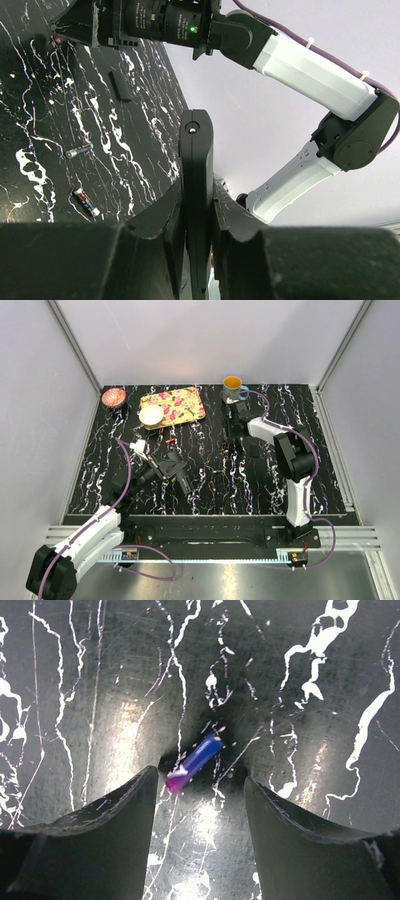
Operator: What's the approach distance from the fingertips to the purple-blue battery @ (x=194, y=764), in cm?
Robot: 0.8 centimetres
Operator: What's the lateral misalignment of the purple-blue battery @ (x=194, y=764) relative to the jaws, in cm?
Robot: left: 0.3 centimetres
